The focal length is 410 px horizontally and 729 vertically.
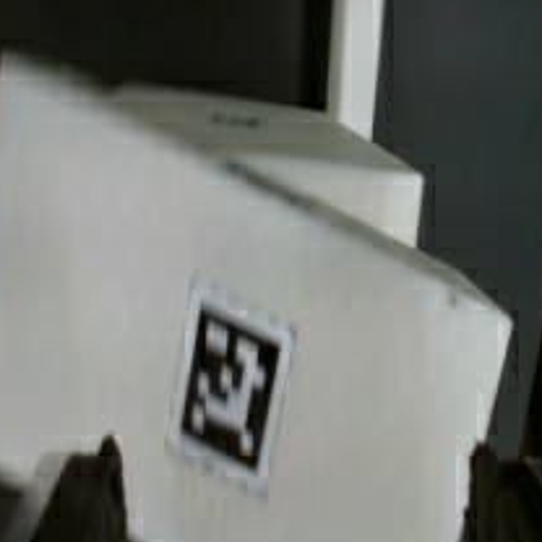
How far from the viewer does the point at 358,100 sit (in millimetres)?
239

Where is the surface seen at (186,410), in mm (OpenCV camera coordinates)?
(-21, 19, 100)

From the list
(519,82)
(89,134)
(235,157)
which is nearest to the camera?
(89,134)

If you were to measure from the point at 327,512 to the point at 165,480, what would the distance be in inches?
1.58

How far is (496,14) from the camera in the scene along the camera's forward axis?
27.2cm

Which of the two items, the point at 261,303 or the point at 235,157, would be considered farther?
the point at 235,157

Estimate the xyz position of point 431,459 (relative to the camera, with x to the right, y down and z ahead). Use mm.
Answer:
(39, 26, 101)

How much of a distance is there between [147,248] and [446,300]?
7.0cm

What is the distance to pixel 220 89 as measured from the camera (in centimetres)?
25.7

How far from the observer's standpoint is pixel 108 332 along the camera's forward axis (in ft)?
0.322

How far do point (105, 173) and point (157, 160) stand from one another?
12 millimetres

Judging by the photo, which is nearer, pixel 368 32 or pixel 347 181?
pixel 347 181

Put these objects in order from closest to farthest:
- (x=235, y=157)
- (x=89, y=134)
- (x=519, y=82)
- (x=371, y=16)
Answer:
(x=89, y=134), (x=235, y=157), (x=371, y=16), (x=519, y=82)

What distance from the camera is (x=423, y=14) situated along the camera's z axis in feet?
0.872

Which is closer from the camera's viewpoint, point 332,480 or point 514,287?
point 332,480

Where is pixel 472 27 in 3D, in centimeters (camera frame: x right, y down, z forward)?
(13.3, -9.0, 27.1)

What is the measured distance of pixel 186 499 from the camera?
4.04 inches

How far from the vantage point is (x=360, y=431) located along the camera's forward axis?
0.328 ft

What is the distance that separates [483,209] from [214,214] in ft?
0.853

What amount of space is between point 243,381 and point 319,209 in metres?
0.034

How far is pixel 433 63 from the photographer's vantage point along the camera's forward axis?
272mm

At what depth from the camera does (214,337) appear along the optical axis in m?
0.098

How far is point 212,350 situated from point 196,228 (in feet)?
0.056
